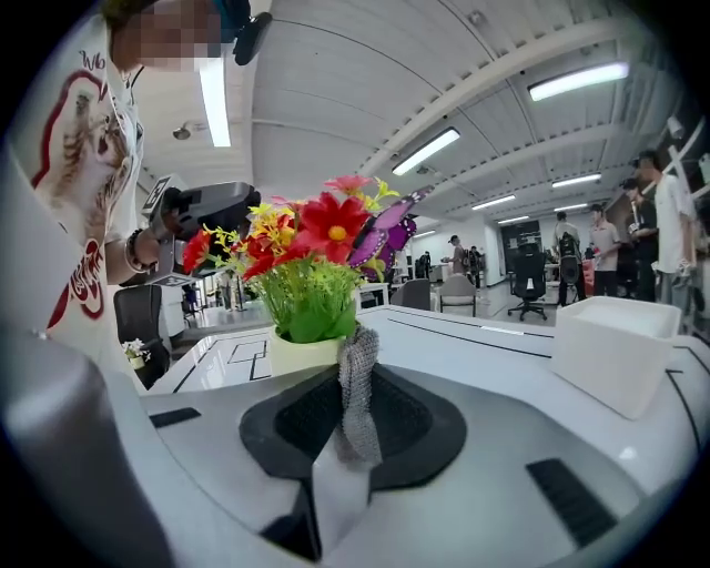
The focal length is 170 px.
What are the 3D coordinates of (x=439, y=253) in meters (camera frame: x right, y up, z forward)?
(2.533, 0.903, 4.853)

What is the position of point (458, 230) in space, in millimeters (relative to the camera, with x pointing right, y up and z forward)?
(3258, 1698, 4827)

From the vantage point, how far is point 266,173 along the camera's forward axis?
8.398 feet

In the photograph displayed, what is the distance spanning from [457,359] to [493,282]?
21.236 feet

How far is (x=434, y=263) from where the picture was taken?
5.023m

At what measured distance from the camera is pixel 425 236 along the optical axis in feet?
16.242

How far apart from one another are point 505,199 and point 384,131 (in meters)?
3.501

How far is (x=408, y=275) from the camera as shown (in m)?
4.102

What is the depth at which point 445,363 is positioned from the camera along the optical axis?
0.204 meters

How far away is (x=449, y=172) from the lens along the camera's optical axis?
303.0 cm

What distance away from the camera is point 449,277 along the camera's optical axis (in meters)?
2.008

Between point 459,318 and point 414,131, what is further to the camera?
point 414,131

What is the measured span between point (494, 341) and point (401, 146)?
2835 millimetres

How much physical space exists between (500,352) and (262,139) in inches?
120.40

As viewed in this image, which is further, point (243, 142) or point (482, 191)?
point (482, 191)

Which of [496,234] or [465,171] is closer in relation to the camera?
[465,171]

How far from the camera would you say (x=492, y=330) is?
27.2 cm
